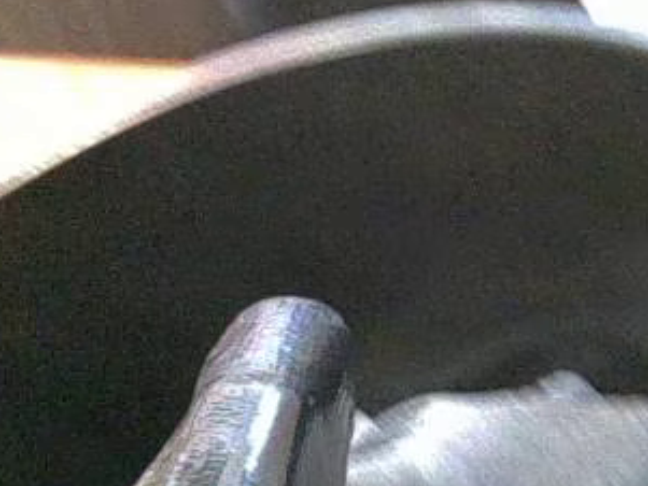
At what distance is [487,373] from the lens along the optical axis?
13.22 inches

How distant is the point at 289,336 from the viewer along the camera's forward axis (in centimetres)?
8.6

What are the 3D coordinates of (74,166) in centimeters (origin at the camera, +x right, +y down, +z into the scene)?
(-7.5, -2.3, 28.3)

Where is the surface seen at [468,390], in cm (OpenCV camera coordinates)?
(5.7, 5.9, 34.3)

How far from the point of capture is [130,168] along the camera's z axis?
28.9 cm

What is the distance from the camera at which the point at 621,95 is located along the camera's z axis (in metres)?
0.206

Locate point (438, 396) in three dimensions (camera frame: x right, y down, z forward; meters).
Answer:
(0.046, 0.062, 0.348)

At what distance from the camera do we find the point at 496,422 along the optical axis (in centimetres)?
33.0

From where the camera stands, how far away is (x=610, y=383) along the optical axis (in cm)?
30.7

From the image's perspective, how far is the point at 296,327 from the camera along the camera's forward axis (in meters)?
0.088

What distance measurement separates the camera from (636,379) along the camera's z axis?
29.8 centimetres

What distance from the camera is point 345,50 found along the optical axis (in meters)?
0.255

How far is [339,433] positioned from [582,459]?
242mm
